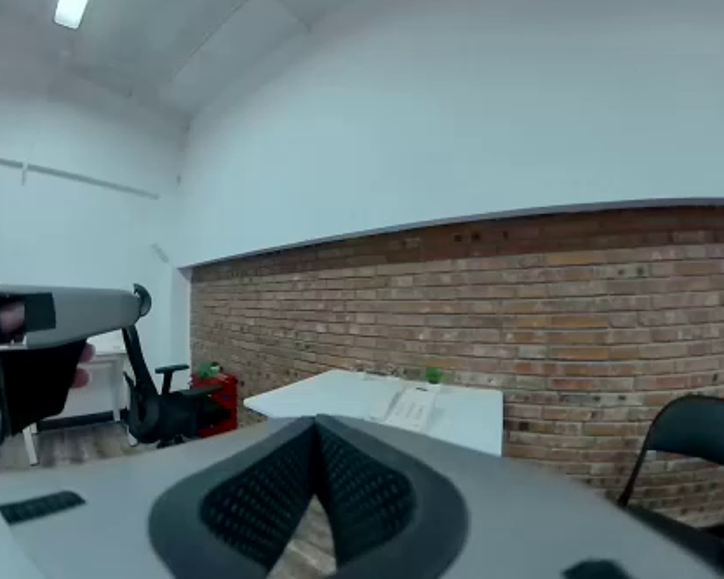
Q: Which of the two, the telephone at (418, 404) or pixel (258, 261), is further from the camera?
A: pixel (258, 261)
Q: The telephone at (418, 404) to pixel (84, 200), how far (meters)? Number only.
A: 2.71
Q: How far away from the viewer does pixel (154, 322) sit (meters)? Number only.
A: 1.89
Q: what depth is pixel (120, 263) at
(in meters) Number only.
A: 1.67
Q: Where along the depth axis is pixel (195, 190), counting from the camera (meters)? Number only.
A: 1.93
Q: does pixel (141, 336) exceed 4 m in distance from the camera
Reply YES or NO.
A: NO
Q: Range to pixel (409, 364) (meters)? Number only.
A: 1.16
